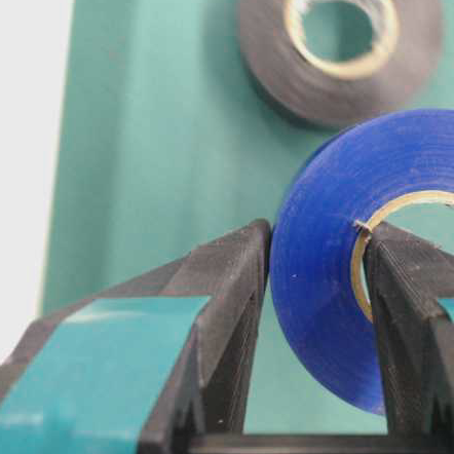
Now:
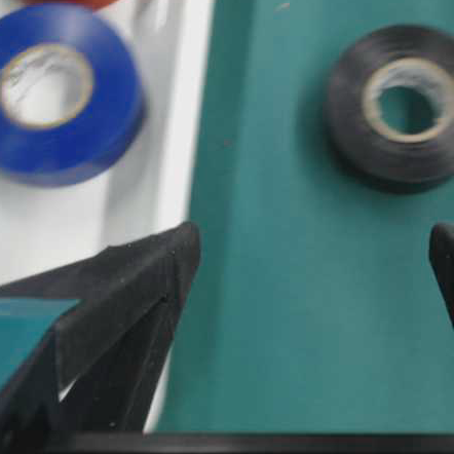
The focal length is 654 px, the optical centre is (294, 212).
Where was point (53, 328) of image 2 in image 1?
on the gripper
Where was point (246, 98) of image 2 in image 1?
[140, 0]
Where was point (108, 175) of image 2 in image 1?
out of view
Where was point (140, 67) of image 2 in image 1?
out of view
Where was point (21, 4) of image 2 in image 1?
out of view
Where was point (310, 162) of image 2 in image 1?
[218, 88]
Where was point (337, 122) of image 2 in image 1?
[252, 43]
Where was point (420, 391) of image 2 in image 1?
hidden
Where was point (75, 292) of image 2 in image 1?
on the gripper
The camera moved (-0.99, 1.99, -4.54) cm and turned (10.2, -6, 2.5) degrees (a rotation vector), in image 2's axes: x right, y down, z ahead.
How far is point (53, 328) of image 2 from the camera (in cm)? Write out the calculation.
In image 1: it moves with the camera, so can't triangulate
Estimated depth ≈ 9.4 cm
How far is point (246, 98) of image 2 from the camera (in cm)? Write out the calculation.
In image 1: (140, 0)
Lens distortion: small
With the camera's turn undone = (140, 0) rotated by (-10.2, 6, -2.5) degrees = (209, 131)
Shift in x = 209 - 246 = -37 px
Pixels from centre = 209 - 294 = -85 px
Depth = (focal length * move right - pixels from centre * move ahead) / shift = (654 * (-0.99) - (-85) * (-4.54)) / (-37) = (-647.46 - 385.9) / (-37) = -1033.36 / (-37) = 27.9 cm
